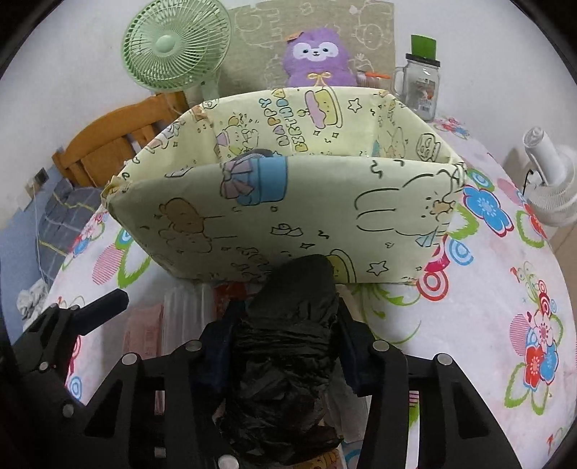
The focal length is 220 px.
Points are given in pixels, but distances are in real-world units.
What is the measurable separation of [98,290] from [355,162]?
266 mm

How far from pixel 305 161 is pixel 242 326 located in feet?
0.236

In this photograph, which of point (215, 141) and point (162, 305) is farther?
point (215, 141)

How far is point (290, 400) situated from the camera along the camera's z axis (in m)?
0.067

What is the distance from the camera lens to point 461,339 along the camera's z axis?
0.110 meters

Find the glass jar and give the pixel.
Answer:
(420,90)

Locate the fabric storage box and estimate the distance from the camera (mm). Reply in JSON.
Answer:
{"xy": [296, 202], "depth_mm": 89}

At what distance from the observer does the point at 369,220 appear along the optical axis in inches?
3.71

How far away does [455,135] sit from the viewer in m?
0.294

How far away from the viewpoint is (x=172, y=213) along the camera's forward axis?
9.5 centimetres

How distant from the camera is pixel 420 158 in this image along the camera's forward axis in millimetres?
104

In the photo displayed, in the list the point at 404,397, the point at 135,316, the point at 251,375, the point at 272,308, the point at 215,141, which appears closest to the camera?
the point at 404,397

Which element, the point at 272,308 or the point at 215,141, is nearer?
the point at 272,308

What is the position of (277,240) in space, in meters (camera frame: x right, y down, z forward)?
(-0.005, -0.004, 0.110)

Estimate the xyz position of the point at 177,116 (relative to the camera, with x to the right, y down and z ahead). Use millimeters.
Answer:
(-307, -369, 493)

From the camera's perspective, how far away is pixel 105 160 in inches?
24.79

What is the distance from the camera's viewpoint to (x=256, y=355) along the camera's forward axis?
0.080 metres

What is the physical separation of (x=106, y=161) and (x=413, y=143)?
1010 millimetres

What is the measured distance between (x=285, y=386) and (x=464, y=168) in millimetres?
116
